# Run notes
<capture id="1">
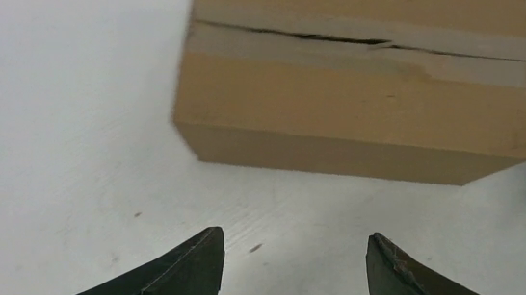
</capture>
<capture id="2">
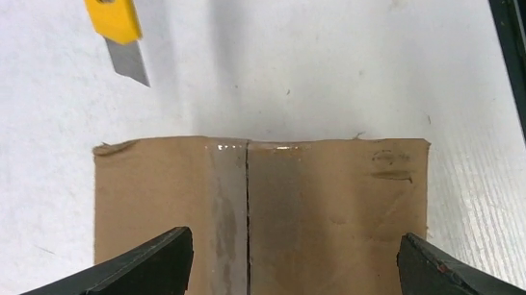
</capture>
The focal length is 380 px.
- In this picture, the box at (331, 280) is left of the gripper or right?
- Right
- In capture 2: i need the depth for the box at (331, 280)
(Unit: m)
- Approximately 0.166 meters
